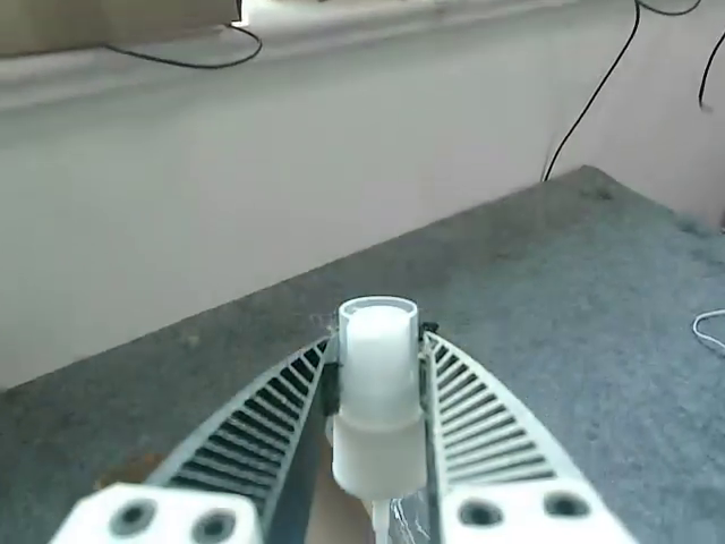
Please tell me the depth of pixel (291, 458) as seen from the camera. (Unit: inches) 3.6 in
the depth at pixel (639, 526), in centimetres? 34.3 cm
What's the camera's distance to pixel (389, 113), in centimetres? 50.9 cm
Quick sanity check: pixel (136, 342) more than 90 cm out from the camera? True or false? False
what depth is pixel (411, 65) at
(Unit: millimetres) 493 mm
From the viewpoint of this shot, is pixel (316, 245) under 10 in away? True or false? False
